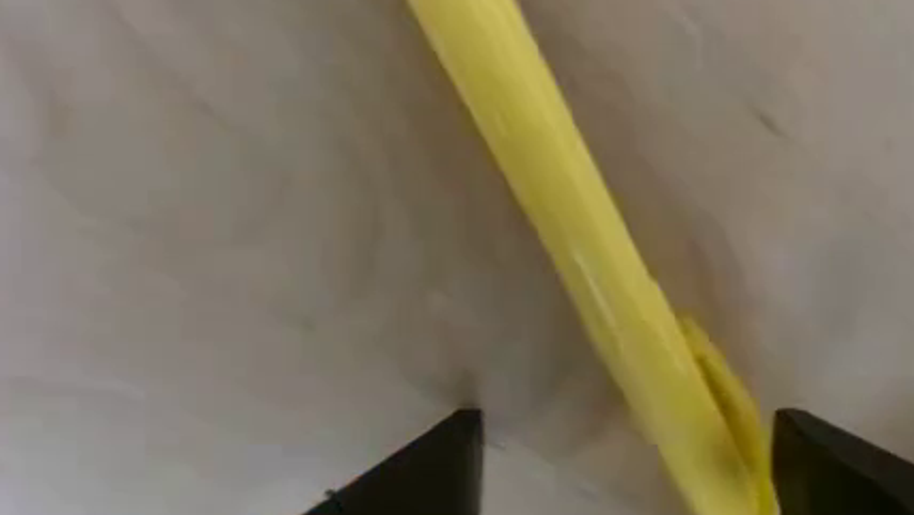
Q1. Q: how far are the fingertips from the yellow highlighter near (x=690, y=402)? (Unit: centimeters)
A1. Approximately 2.0 cm.

